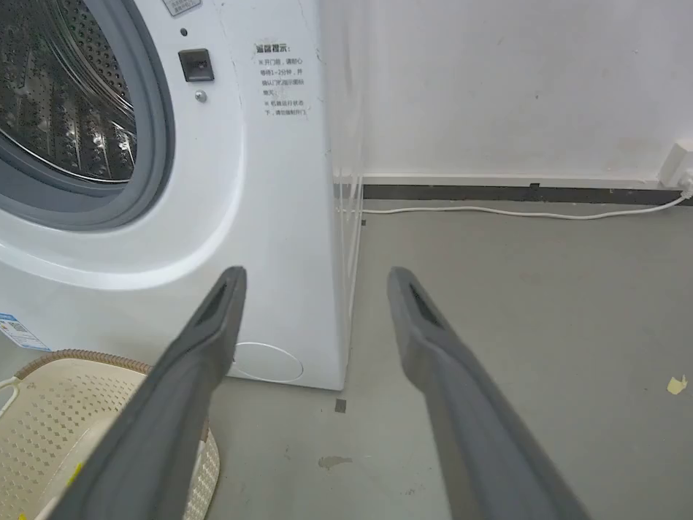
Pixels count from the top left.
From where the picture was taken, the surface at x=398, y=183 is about 89.9 centimetres away.
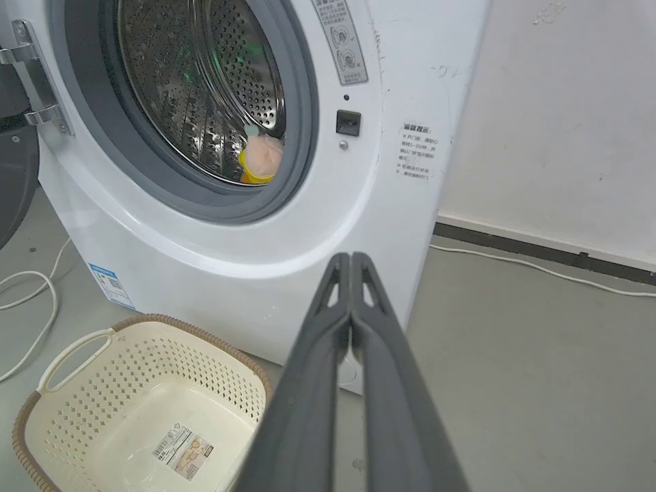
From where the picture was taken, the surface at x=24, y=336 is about 69.5 centimetres away.
